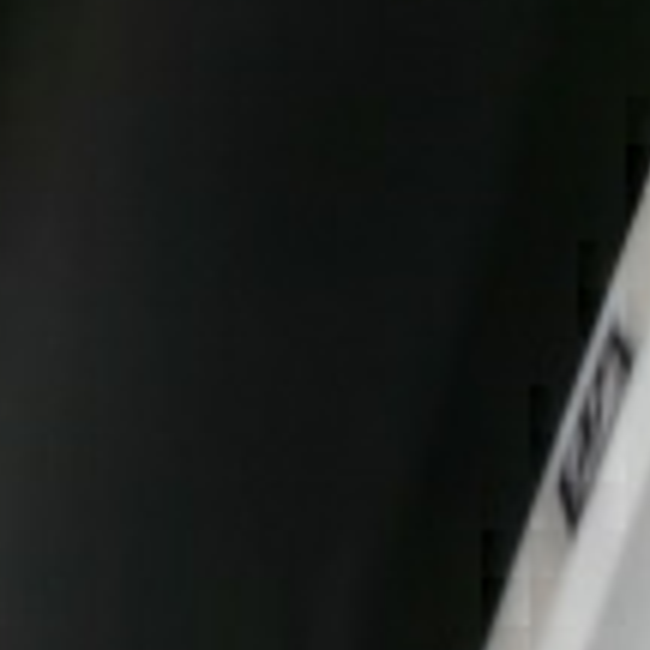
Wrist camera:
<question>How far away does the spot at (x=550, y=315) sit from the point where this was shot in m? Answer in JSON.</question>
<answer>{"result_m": 0.18}</answer>
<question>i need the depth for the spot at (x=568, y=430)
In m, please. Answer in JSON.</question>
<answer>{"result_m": 0.18}</answer>
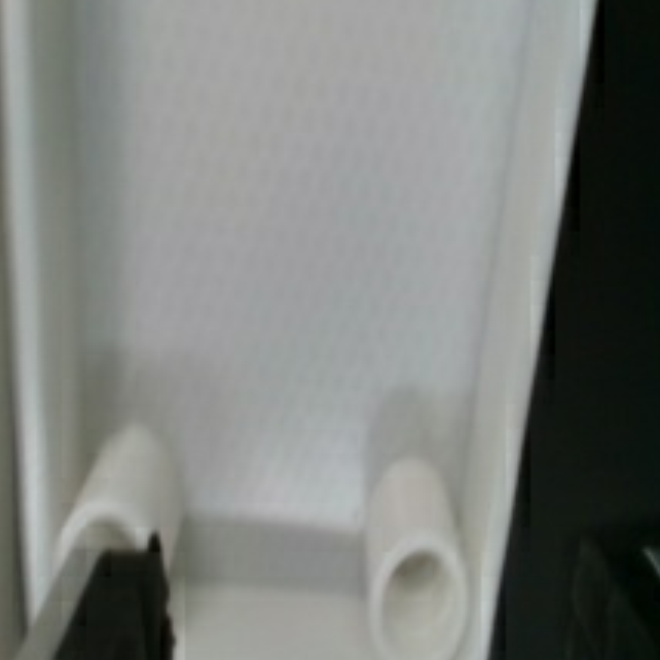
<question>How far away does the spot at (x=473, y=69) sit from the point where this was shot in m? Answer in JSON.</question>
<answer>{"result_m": 0.16}</answer>
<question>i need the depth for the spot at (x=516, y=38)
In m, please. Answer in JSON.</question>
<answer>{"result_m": 0.15}</answer>
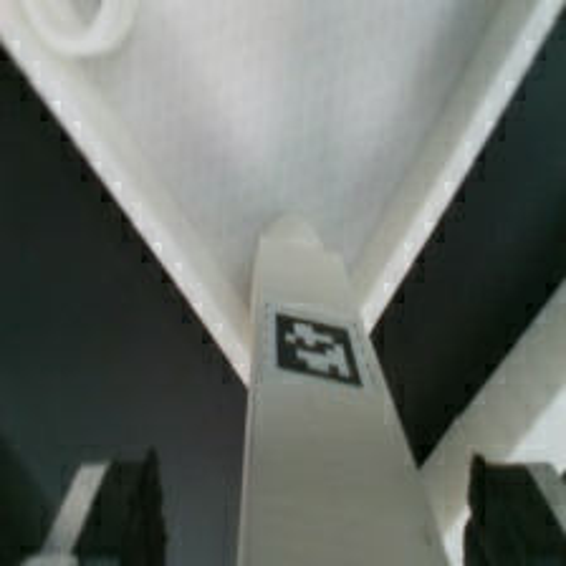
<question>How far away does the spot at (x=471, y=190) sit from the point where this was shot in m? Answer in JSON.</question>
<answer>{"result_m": 0.18}</answer>
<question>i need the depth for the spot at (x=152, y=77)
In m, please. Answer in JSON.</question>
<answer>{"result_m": 0.16}</answer>
